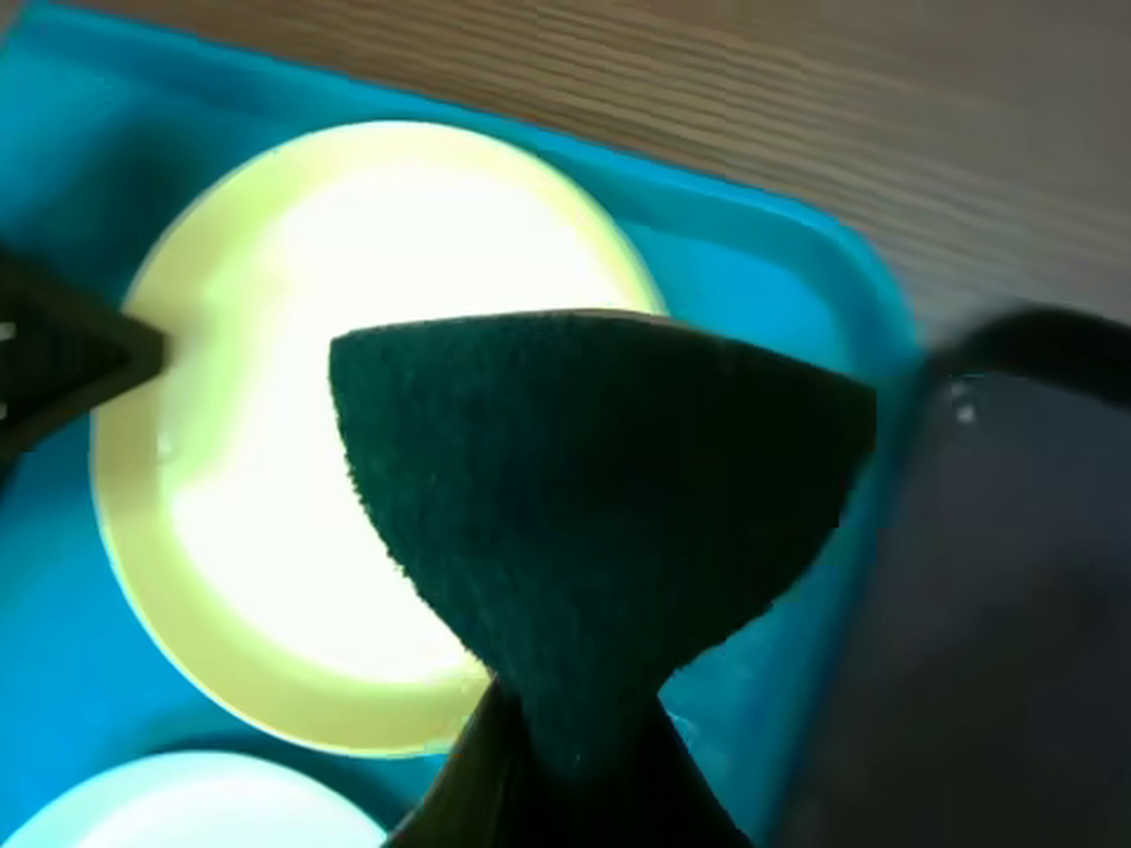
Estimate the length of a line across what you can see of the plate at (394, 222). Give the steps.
Actual span ≈ 18.7 cm
Edges: (212, 695), (472, 133)
Apparent span = √((472 − 212)² + (695 − 133)²) = 619 px
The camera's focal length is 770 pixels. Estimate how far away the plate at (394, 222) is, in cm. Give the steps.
Distance from the camera = focal length × actual span ÷ apparent span = 770 × 18.7 ÷ 619 = 23.3 cm
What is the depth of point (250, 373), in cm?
25.2
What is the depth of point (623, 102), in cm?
23.6
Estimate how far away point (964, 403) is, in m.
0.207
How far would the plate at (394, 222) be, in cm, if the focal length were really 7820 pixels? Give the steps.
Distance from the camera = focal length × actual span ÷ apparent span = 7820 × 18.7 ÷ 619 = 236.2 cm
